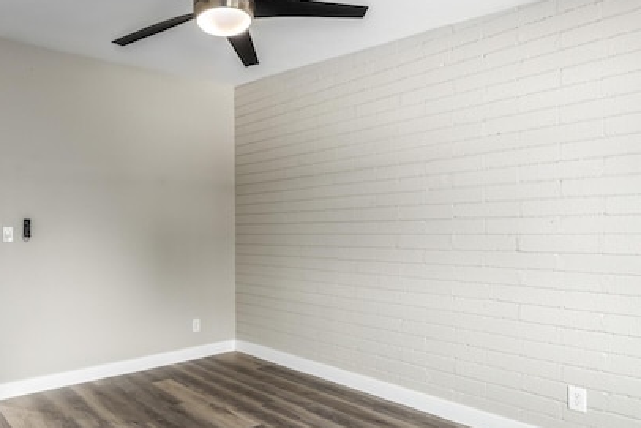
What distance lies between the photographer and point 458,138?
11.7 feet

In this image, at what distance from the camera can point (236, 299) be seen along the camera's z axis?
5214 mm

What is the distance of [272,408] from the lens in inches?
143

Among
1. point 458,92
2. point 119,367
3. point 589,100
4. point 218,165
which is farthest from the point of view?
point 218,165

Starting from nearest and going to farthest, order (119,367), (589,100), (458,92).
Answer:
1. (589,100)
2. (458,92)
3. (119,367)

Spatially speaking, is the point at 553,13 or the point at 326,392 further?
the point at 326,392

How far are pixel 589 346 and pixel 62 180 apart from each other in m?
3.91

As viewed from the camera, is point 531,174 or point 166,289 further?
point 166,289

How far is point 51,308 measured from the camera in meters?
3.83

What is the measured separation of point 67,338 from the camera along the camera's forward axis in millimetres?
3928

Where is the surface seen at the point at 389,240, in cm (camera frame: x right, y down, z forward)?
(51, 21, 393)

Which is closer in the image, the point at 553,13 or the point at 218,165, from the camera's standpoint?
the point at 553,13

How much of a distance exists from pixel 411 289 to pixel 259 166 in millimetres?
2065

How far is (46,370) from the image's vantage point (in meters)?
3.79

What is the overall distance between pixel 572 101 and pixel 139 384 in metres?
3.75

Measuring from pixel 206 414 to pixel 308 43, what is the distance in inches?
116

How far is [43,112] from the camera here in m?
3.81

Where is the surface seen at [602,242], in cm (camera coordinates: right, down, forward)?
(155, 16, 297)

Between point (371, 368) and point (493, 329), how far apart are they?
3.53ft

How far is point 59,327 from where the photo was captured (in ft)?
12.7

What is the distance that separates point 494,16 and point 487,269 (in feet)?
5.40

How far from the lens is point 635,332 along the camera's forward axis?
287 cm

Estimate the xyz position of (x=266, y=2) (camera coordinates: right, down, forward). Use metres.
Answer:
(-0.28, -1.05, 2.48)
